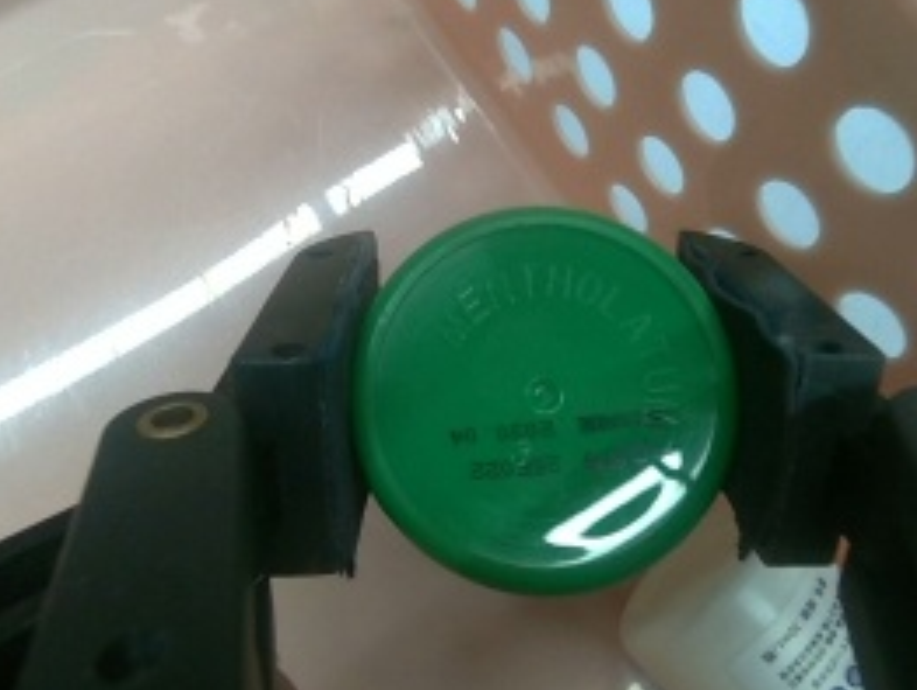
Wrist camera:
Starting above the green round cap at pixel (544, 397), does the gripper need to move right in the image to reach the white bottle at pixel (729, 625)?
Yes
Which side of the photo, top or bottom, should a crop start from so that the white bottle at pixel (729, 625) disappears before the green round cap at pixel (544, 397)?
Bottom
